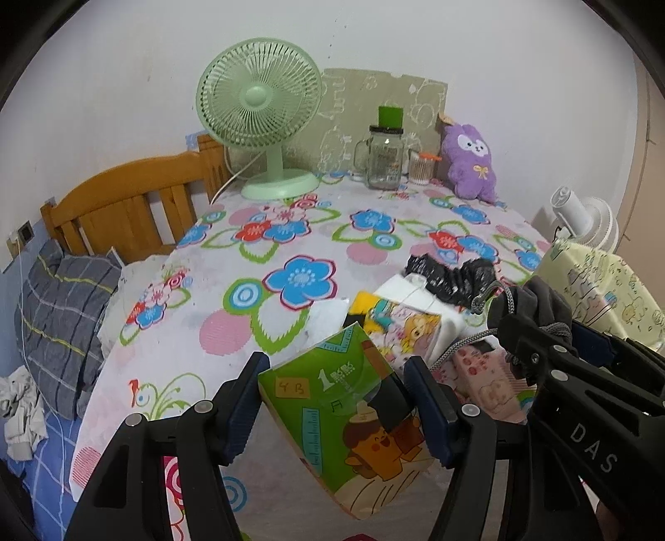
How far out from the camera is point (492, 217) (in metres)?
0.448

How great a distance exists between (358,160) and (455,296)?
0.489 metres

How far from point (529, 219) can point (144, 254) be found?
4.490 feet

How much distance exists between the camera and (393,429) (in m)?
0.085

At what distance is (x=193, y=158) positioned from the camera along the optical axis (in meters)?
0.520

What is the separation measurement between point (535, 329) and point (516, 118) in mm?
783

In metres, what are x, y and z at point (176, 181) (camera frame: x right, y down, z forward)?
(-0.433, -0.300, 0.555)

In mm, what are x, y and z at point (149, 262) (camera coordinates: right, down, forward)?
(-418, -65, 465)

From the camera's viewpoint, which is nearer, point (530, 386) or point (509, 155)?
point (530, 386)

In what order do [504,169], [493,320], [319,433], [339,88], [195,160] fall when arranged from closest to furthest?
[319,433], [493,320], [339,88], [195,160], [504,169]

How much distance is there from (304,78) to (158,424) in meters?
0.461

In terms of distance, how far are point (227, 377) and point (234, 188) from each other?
1.628 feet

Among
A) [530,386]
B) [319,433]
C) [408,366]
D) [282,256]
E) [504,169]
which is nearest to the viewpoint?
[319,433]

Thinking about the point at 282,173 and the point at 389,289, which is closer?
the point at 389,289

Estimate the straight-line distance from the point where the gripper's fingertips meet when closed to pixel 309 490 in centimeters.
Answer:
9.8

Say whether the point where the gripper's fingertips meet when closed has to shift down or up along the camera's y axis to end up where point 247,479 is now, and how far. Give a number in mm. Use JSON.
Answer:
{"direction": "down", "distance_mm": 94}

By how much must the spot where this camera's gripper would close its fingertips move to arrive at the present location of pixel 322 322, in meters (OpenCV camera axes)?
(-0.011, -0.007, 0.092)

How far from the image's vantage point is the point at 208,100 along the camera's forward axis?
30.2cm

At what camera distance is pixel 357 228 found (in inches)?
15.04

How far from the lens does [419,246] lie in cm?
34.6

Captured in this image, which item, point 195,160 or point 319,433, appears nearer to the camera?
point 319,433

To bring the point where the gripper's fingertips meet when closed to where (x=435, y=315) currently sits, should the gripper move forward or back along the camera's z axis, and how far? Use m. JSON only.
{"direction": "forward", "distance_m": 0.051}

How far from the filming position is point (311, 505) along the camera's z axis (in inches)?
4.83

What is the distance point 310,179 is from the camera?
517mm

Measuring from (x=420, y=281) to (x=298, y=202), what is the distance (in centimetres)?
30.5

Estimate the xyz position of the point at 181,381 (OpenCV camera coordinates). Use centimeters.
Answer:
(-13.6, 8.0, 18.7)

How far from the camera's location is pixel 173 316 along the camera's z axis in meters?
0.245
